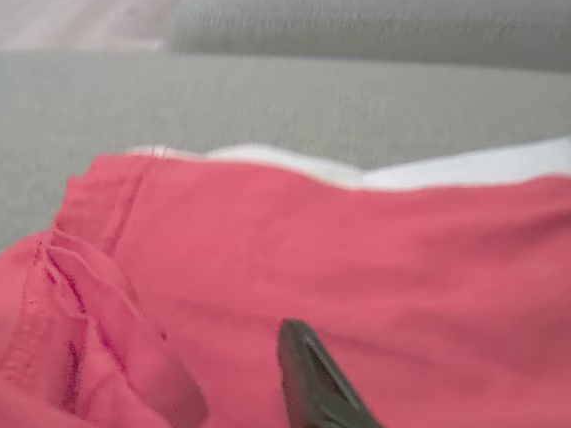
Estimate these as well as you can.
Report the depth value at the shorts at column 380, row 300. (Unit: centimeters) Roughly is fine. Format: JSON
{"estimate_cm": 14}

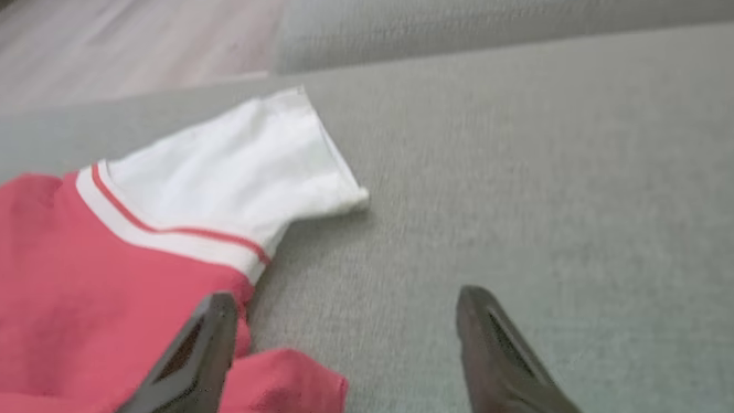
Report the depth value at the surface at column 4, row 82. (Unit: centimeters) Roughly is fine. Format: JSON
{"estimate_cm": 162}

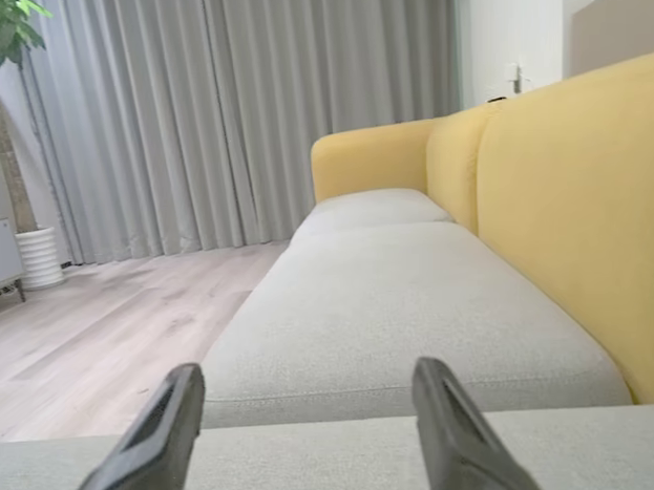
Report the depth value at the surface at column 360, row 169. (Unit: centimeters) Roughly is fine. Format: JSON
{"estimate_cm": 289}

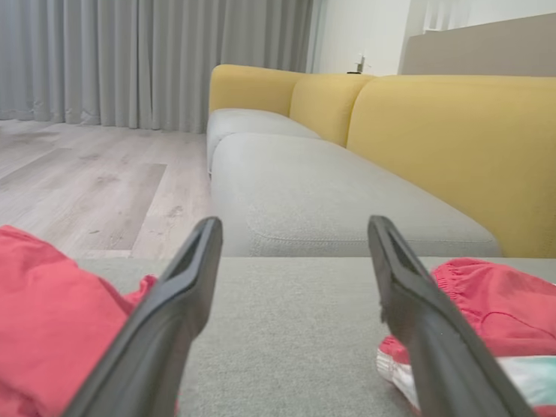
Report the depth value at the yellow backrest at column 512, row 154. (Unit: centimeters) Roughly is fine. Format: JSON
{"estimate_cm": 78}

